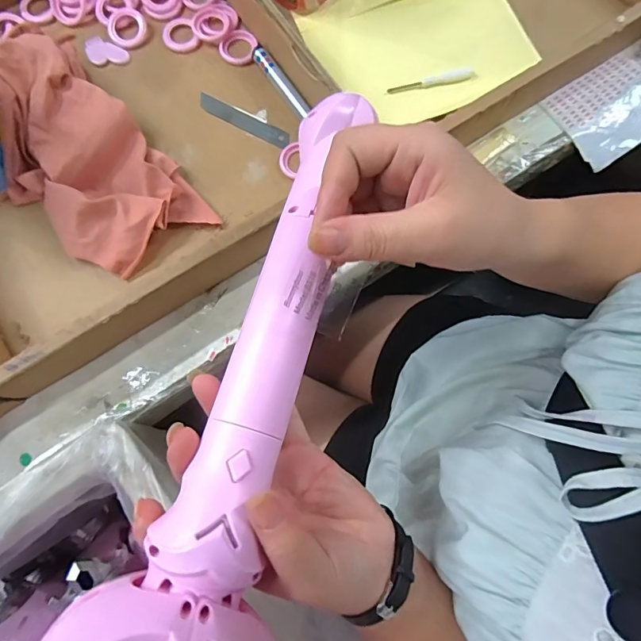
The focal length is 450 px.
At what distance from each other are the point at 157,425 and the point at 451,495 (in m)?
0.26

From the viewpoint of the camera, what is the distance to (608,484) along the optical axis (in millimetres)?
208

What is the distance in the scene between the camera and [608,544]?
8.00 inches

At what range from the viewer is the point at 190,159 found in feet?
1.36

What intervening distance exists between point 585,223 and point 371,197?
0.435 feet

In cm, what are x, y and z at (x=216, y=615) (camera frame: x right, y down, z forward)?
(-4.0, 11.2, 17.1)

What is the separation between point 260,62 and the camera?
42.6 centimetres

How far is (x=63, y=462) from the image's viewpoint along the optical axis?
1.048ft

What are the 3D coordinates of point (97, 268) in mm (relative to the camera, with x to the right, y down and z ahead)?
(-190, -44, 385)

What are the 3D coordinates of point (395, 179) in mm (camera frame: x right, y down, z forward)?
(35, -65, 208)

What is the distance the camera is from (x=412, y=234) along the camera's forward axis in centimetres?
19.7

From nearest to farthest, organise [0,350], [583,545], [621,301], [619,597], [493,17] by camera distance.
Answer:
1. [619,597]
2. [583,545]
3. [621,301]
4. [0,350]
5. [493,17]

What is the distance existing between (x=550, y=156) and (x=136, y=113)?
1.286ft

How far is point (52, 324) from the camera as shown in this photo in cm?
37.5

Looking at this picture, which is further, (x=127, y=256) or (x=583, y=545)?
(x=127, y=256)

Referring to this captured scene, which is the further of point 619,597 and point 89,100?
point 89,100

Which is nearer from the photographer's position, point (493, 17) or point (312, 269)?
point (312, 269)

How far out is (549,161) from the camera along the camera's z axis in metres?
0.43

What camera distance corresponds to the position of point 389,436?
406mm

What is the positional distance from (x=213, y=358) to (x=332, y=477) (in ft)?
0.55

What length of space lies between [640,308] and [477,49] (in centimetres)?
32.5

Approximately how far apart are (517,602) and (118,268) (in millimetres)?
359

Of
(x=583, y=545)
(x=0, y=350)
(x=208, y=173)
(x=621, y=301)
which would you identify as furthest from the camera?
(x=208, y=173)
